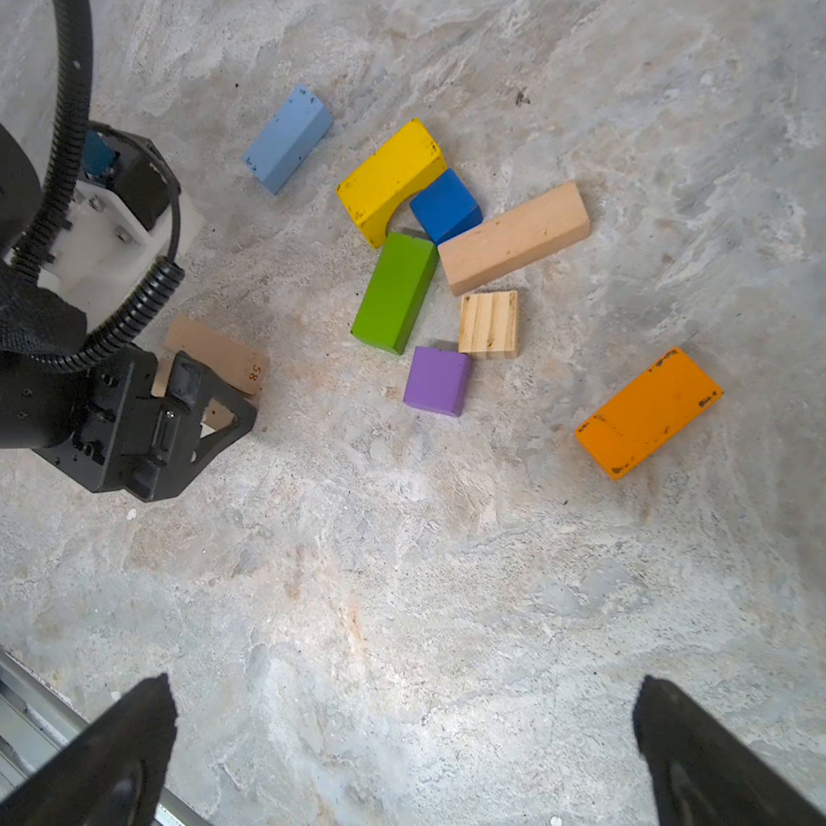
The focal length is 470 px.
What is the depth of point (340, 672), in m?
0.264
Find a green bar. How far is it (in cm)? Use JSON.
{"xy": [396, 292], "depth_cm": 26.6}
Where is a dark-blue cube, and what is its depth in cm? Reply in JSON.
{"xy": [447, 204], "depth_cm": 26.2}
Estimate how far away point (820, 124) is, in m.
0.219
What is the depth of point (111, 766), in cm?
7.4
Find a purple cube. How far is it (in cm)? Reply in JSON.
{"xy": [437, 381], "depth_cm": 25.1}
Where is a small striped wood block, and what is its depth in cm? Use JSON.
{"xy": [489, 323], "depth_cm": 24.6}
